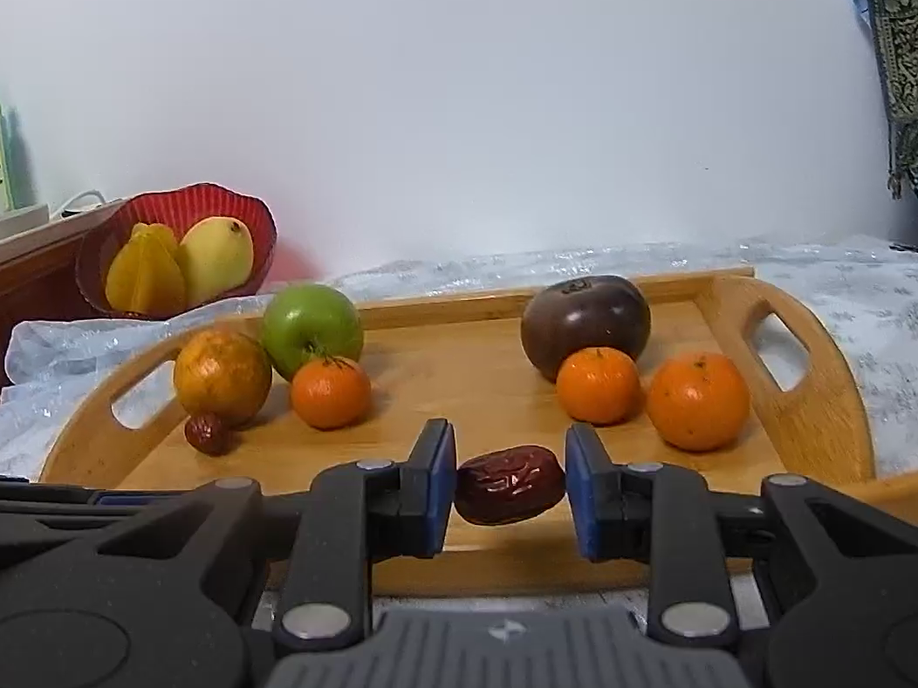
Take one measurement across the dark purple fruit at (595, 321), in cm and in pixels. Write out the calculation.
Physical size ~ 6.6 cm
Endpoints: (522, 341), (648, 307)
Size in the image = sqrt((648 - 522)**2 + (341 - 307)**2) = 131 px
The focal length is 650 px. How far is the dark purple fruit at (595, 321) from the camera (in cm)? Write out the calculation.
Depth = focal length * physical size / size in the image = 650 * 6.6 / 131 = 32.7 cm
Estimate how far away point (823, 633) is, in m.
0.051
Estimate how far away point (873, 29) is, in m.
0.631
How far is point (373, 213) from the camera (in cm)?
74.8
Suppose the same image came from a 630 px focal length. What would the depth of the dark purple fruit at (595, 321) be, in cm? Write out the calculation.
Depth = focal length * physical size / size in the image = 630 * 6.6 / 131 = 31.7 cm
